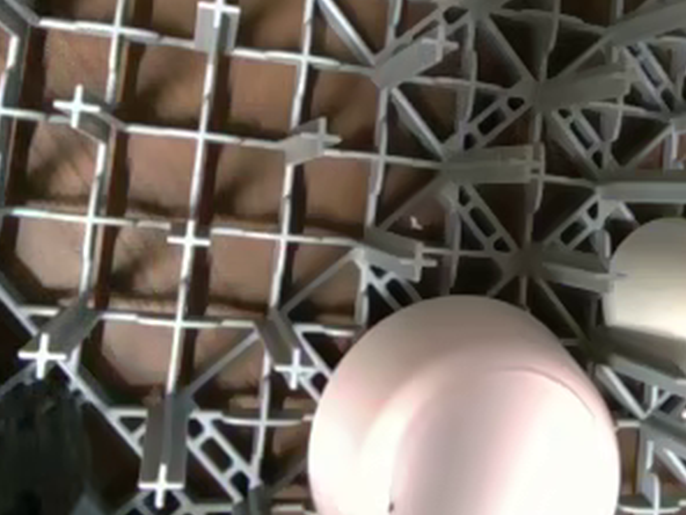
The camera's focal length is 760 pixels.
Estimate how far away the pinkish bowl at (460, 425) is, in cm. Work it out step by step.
True span ~ 11.1 cm
Edge pixels: (311, 430), (615, 430)
Apparent span = 615 - 311 = 304 px
Depth = focal length * true span / apparent span = 760 * 11.1 / 304 = 27.8 cm
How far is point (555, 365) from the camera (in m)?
0.270
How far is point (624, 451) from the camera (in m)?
0.367
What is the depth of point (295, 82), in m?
0.331
